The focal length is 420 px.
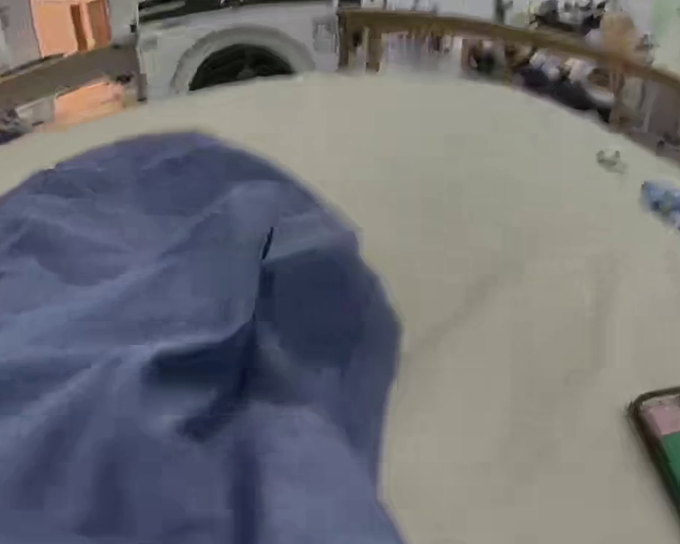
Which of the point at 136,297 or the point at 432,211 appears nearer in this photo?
the point at 136,297

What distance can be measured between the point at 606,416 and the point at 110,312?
19.1 cm

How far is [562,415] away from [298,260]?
0.374ft

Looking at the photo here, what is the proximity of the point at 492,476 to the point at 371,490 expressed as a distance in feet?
0.178

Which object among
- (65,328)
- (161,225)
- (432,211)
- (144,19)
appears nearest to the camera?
(65,328)

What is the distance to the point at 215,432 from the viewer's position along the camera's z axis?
99 mm

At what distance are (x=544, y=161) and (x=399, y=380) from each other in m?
0.346

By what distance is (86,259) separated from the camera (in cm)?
16.3

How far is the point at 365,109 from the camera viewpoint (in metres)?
0.529

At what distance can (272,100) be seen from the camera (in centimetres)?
60.1

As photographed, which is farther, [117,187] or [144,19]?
[144,19]

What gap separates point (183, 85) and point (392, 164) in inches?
43.14

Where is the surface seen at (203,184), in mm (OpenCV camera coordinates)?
(-75, -51, 226)

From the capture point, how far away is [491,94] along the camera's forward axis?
0.718 meters

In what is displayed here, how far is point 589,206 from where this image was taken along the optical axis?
314 mm

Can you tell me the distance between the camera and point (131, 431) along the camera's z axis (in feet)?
0.298

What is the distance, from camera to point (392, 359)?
156 mm

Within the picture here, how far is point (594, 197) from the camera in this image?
333 millimetres

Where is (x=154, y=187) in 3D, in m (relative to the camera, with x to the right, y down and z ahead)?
(-0.108, -0.055, 0.233)

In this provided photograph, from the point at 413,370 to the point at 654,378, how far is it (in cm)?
12.0

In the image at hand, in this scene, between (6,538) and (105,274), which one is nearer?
(6,538)

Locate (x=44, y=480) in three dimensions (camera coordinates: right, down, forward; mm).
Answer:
(-77, 50, 80)

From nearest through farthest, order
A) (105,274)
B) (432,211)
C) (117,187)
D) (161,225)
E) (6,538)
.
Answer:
(6,538) → (105,274) → (161,225) → (117,187) → (432,211)
